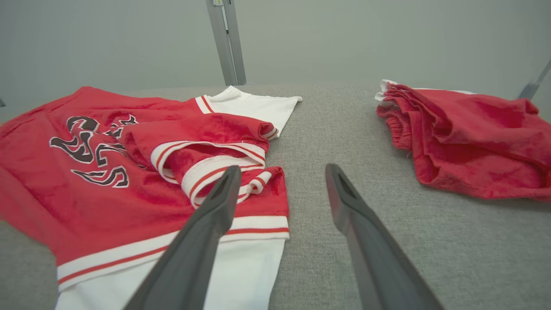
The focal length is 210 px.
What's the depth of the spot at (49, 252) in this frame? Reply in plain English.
The spot at (49, 252) sits about 15.9 cm away.
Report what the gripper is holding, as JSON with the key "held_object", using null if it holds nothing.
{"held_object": null}
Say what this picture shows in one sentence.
An open two-fingered gripper is over a grey surface with a partly folded red and white garment with dark lettering-like graphics on the left and a bundle of red fabric on the right.
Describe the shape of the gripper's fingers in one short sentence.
They are long and narrow, tapering toward rounded tips.
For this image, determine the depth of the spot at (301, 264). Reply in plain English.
Looks like 14.6 cm.
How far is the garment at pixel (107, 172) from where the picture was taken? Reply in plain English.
About 20.5 cm.
